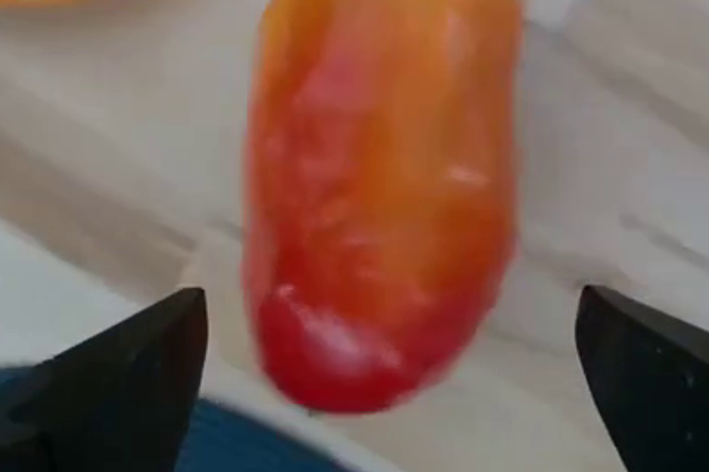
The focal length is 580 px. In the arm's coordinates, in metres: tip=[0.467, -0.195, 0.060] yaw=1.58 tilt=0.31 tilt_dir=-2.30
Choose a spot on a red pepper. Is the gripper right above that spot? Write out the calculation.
Red pepper: pixel (385, 158)
Going straight down, the gripper lands at: (428, 247)
Gap right in the image ≈ -0.004 m
Gap up in the image ≈ 0.029 m
Image right, in the arm's axes = (cos(yaw), sin(yaw)) = (cos(1.58), sin(1.58)) = (-0.009, 1.000)
Image up, in the arm's axes = (-sin(yaw), cos(yaw)) = (-1.000, -0.009)
Move = gap right × image right + gap up × image up = -0.004 × (-0.009, 1.000) + 0.029 × (-1.000, -0.009) = (-0.029, -0.004) m
Target = tip + move = (0.467, -0.195) + (-0.029, -0.004) = (0.438, -0.199) m
Distance to move = √((-0.029)² + (-0.004)²) = 0.029 m
Lined up (within 0.02 m)? 0.029 ≥ 0.02, so no
